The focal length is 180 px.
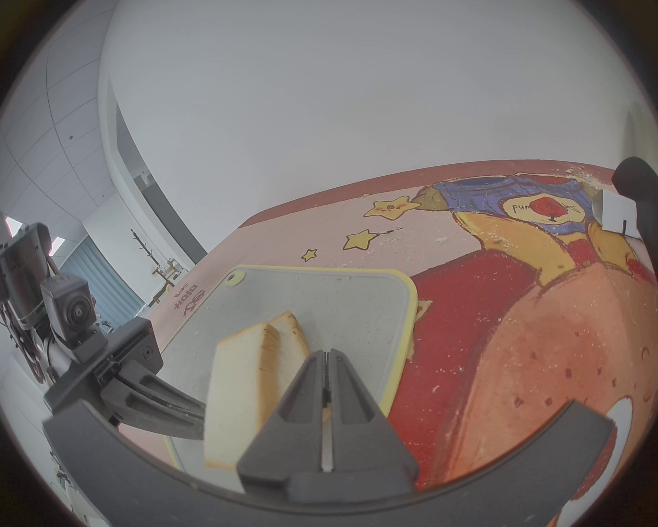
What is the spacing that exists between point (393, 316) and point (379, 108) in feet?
1.102

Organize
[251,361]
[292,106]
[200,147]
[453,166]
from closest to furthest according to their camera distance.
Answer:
[251,361] → [453,166] → [292,106] → [200,147]

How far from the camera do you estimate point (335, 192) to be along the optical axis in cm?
35.8

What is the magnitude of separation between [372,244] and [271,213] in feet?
1.237

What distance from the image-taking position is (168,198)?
2.958 feet

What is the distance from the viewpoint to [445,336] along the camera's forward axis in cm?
7.9

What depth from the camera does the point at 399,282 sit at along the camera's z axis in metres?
0.115

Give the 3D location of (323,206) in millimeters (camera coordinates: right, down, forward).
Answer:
(-10, -104, 317)

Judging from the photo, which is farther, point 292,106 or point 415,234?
point 292,106

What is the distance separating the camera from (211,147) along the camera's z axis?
46.4cm

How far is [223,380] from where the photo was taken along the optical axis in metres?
0.082

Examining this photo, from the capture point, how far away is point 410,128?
0.800 feet

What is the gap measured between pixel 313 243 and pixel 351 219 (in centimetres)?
6.0

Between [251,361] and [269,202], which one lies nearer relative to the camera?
[251,361]

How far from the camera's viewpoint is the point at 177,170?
642 millimetres

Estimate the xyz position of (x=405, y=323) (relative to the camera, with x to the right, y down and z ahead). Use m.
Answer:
(0.043, 0.033, 0.092)

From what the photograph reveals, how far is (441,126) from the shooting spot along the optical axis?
0.709 feet

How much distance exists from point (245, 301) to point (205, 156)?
2.130 feet

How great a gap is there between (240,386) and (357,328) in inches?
2.86

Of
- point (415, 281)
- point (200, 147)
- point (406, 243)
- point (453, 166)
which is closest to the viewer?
point (415, 281)

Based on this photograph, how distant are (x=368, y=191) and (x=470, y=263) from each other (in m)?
0.224

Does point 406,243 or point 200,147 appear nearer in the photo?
point 406,243

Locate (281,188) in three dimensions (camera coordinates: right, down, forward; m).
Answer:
(-0.133, -0.211, 0.468)
